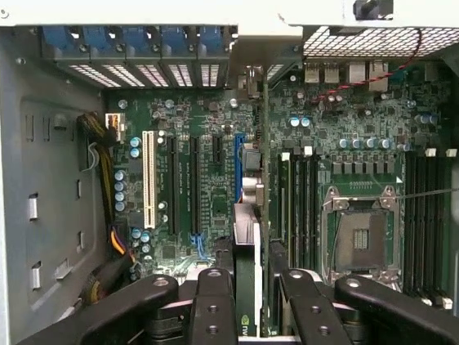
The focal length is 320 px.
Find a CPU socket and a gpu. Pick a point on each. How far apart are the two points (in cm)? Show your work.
CPU socket: at (359, 235), depth: about 30.9 cm
Gpu: at (248, 235), depth: about 13.9 cm
Difference in the image plane: about 12.6 cm
Depth difference = 30.9 - 13.9 = 17.0 cm
Total distance = sqrt(difference in the image plane^2 + depth difference^2) = sqrt(12.6^2 + 17.0^2) = 21.2 cm
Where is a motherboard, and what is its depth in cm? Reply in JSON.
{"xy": [206, 116], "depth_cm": 29.6}
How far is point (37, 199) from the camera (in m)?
0.180
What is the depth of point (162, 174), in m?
0.295
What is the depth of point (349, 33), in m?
0.167
